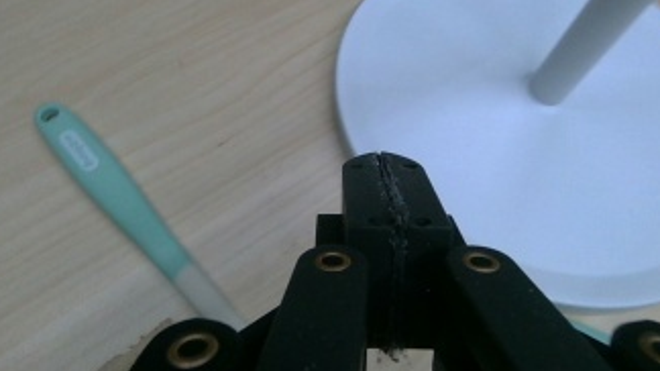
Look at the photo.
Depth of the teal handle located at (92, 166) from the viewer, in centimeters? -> Close to 19.0 centimeters.
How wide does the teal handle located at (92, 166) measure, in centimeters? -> About 1.7 centimeters, judging by the image.
